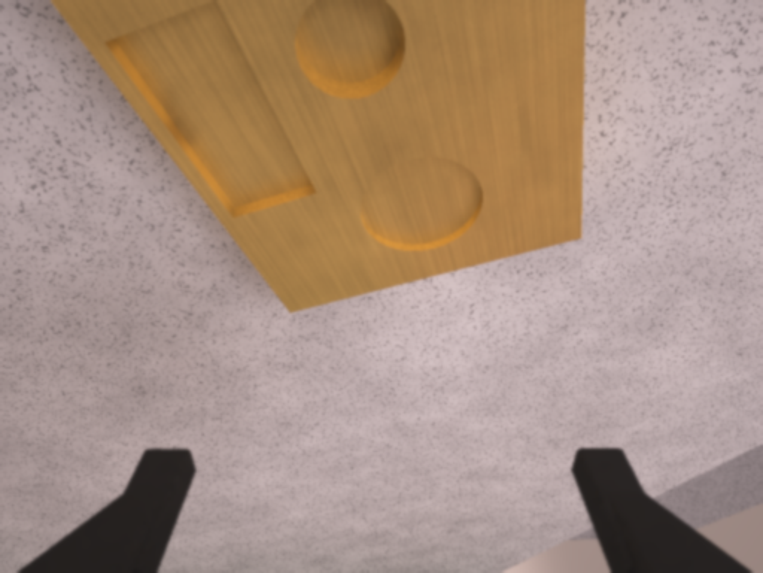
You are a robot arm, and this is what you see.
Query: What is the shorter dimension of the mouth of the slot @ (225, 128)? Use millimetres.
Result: 33
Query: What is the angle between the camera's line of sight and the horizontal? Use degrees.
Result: 39
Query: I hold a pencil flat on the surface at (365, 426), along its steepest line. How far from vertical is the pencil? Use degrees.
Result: 90
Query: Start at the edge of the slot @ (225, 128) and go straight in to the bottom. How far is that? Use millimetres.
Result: 6
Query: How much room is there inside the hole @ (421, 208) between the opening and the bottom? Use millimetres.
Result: 4
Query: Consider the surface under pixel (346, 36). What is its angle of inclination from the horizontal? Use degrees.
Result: 0
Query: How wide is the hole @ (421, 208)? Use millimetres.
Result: 46
